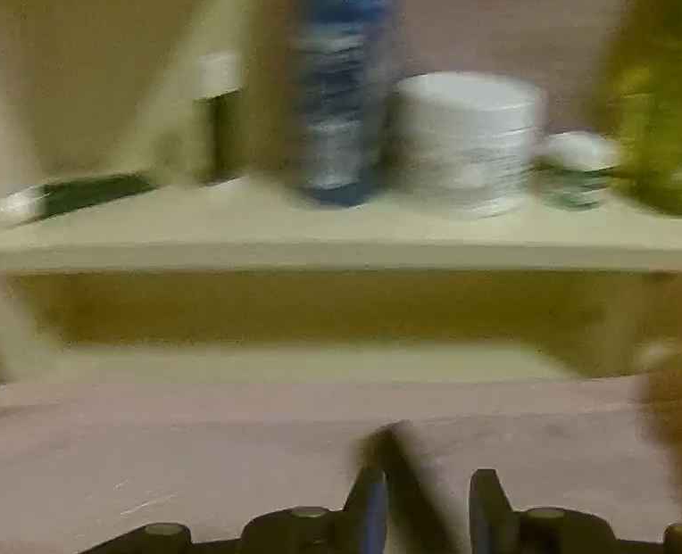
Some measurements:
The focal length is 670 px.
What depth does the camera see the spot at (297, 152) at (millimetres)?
308 millimetres.
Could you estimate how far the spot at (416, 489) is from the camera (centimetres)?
26.4 centimetres.
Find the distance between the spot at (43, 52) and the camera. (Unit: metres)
0.321 metres.
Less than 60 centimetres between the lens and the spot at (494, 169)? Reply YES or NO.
YES.
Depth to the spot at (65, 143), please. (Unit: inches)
13.7 inches.
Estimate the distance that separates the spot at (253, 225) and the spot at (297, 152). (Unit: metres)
0.041 metres.
